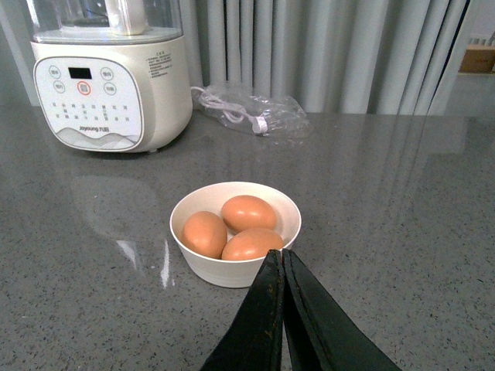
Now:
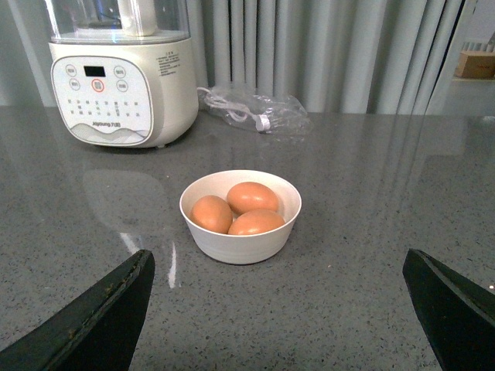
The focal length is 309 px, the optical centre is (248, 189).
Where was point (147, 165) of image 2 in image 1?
[138, 172]
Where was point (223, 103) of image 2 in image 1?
[219, 103]
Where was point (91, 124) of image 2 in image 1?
[78, 128]
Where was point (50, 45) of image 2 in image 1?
[32, 44]
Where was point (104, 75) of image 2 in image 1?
[90, 77]
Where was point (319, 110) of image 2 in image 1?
[318, 111]
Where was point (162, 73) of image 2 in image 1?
[153, 75]
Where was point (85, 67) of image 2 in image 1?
[70, 69]
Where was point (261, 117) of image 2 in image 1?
[258, 119]
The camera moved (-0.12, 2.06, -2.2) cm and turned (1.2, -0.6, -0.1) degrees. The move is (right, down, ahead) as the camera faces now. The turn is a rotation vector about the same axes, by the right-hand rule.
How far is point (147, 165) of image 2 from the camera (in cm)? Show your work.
In image 1: (138, 172)
Lens distortion: small
With the camera's turn undone = (138, 172) rotated by (-1.2, 0.6, 0.1) degrees = (142, 178)
Disparity in y = 178 - 165 = 13 px
Pixels from centre = 178 - 189 = -11 px
Depth = (focal length * move down - pixels from centre * move ahead) / disparity = (309 * 2.06 - (-11) * (-2.2)) / 13 = (636.54 - 24.2) / 13 = 612.34 / 13 = 47.1 cm
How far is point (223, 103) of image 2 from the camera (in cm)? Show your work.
In image 1: (219, 103)
Lens distortion: small
With the camera's turn undone = (219, 103) rotated by (-1.2, 0.6, 0.1) degrees = (223, 110)
Disparity in y = 110 - 103 = 7 px, too small to triangulate
Estimated depth: about 66.5 cm
